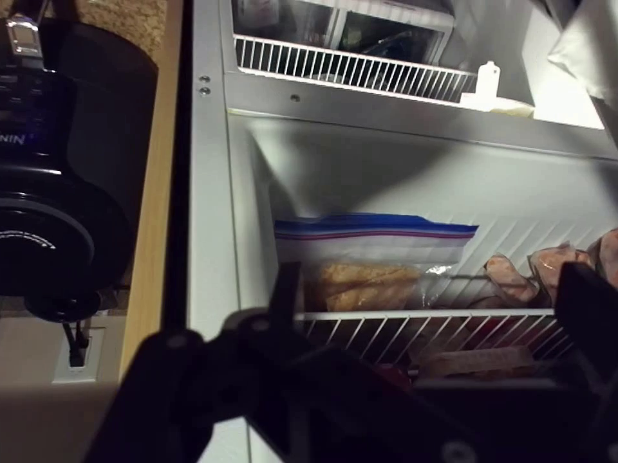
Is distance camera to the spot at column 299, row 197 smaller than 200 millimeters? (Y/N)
N.
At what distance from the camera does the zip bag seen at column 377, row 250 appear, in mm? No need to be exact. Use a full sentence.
In camera coordinates, the zip bag seen at column 377, row 250 has a depth of 587 millimeters.
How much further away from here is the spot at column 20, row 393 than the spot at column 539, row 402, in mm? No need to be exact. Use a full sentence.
From the camera, the spot at column 20, row 393 is more distant than the spot at column 539, row 402 by 807 millimeters.
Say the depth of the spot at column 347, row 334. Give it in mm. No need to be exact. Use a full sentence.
In this image, the depth of the spot at column 347, row 334 is roughly 527 millimeters.
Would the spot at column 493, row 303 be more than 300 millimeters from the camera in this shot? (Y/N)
Y.
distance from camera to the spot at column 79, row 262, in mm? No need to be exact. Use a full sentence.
The range from the camera to the spot at column 79, row 262 is 586 millimeters.
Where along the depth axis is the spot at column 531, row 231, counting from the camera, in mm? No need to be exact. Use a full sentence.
In camera coordinates, the spot at column 531, row 231 has a depth of 617 millimeters.
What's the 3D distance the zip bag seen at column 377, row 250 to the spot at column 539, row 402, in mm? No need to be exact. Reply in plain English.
Straight-line distance, the zip bag seen at column 377, row 250 to the spot at column 539, row 402: 500 millimeters.
